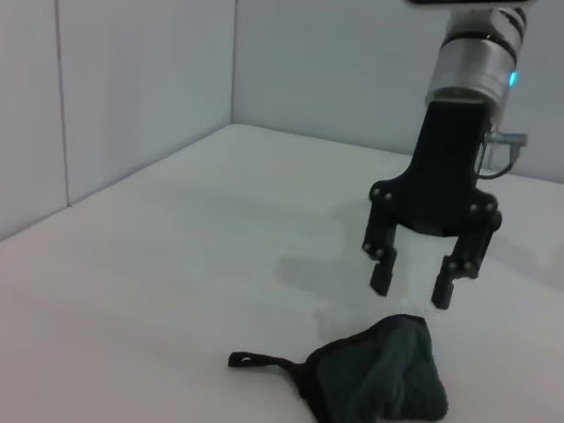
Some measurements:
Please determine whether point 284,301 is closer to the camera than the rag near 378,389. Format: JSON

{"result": false}

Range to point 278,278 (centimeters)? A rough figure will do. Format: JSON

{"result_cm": 58}

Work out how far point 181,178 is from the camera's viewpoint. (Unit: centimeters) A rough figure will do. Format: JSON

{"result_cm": 78}

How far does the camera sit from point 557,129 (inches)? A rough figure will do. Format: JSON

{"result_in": 33}

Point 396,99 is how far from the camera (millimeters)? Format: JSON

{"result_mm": 909}

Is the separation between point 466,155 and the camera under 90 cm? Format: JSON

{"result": true}

